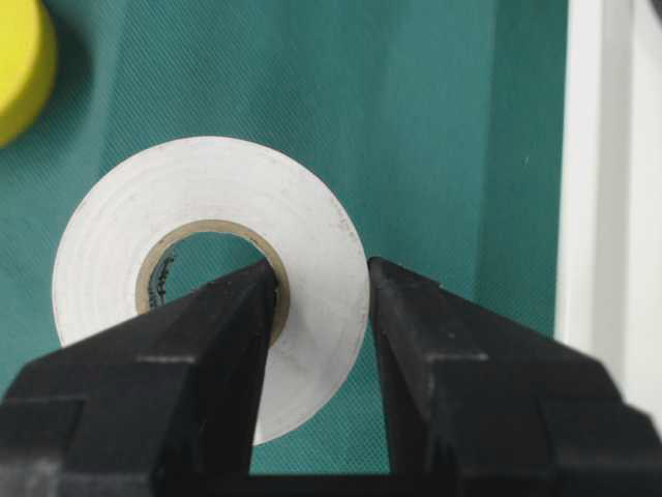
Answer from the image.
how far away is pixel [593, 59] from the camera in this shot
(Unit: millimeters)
197 mm.
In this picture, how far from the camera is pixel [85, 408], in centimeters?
8 cm.
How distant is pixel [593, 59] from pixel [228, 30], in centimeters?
12 cm.
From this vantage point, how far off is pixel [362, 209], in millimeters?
232 mm.
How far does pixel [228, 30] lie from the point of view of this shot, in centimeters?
24 cm.
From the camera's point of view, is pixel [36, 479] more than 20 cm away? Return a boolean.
False
